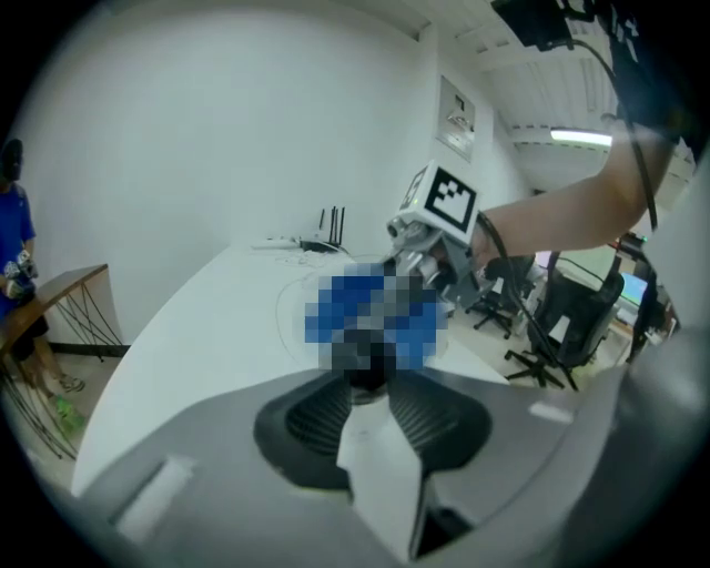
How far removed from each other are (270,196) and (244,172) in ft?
0.60

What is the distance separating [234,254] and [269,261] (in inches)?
7.83

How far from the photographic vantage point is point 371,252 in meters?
1.16

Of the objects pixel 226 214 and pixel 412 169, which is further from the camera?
pixel 412 169

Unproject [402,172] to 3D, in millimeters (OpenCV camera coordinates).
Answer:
(285, -752, 1006)

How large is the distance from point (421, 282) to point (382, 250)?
3.483 ft

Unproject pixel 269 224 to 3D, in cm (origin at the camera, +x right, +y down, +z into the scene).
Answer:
(-49.0, -30.9, 80.4)

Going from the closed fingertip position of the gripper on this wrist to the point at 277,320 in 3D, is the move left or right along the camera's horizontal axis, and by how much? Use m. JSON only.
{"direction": "left", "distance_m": 0.165}

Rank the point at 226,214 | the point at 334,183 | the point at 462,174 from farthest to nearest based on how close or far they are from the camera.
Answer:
1. the point at 462,174
2. the point at 334,183
3. the point at 226,214

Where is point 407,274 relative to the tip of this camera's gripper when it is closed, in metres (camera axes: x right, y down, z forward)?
(0.037, -0.061, 0.046)

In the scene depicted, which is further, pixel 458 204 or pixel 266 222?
pixel 266 222

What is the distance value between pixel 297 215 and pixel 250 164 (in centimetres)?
36.6

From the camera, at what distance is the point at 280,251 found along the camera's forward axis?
27.63 inches

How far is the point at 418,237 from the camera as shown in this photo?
6.28 inches

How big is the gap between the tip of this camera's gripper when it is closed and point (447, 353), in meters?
0.22

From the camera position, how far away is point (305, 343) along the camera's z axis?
0.26m

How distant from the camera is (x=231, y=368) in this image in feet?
0.58

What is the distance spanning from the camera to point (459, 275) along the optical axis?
15.5cm

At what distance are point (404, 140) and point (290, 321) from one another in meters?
1.27

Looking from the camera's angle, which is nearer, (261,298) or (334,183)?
(261,298)

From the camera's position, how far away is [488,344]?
1.34 metres

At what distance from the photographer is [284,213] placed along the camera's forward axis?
819mm

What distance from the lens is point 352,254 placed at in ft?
3.61

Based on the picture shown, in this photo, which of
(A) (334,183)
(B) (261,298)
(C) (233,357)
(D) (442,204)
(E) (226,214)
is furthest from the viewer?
(A) (334,183)

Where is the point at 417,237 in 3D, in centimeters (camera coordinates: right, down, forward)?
(5.8, -4.5, 16.1)

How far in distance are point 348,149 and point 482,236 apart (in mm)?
985

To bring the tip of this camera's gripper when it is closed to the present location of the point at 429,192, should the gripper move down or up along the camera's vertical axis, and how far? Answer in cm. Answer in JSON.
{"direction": "up", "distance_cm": 13.5}
